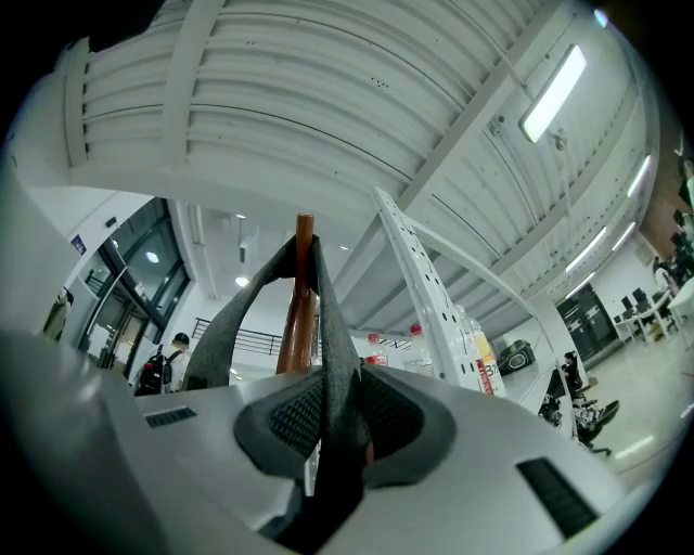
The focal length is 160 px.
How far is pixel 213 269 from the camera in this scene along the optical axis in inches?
157.91

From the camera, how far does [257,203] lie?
0.988 m

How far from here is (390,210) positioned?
1.079ft

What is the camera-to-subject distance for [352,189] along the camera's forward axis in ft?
3.968

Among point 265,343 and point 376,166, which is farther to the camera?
point 265,343

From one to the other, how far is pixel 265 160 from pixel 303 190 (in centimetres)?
36.2

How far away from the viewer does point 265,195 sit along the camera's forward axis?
956mm

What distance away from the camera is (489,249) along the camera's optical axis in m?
1.771

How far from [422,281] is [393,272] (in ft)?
0.984

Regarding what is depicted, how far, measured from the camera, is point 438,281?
0.216 m

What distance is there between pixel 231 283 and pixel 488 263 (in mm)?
6254

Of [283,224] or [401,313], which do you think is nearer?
[401,313]

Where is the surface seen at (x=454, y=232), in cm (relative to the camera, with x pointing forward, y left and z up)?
(156.9, -117.3, 53.1)

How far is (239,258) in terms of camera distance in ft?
12.555

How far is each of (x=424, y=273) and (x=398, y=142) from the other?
126.2 centimetres

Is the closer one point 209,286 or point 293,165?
point 293,165

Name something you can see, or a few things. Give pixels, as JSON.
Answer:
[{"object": "grey strap", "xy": [325, 309]}]

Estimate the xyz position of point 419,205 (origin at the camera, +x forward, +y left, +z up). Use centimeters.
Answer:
(117.9, -57.0, 60.3)
